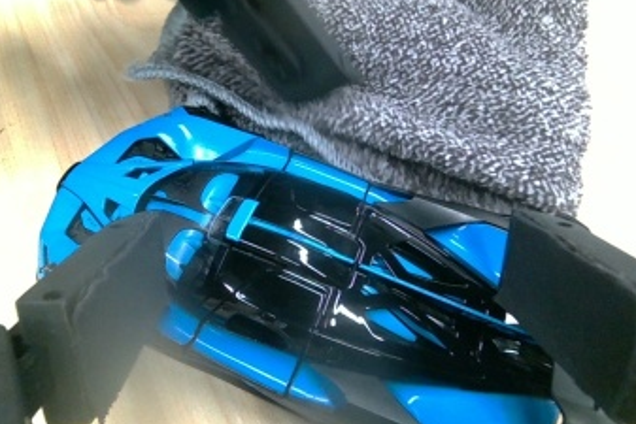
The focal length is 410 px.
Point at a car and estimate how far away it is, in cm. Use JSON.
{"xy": [333, 270], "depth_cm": 10.0}
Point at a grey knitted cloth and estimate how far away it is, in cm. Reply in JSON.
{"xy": [461, 125], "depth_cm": 13.1}
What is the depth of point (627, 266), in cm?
6.2
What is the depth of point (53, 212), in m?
0.100
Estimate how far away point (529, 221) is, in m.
0.076
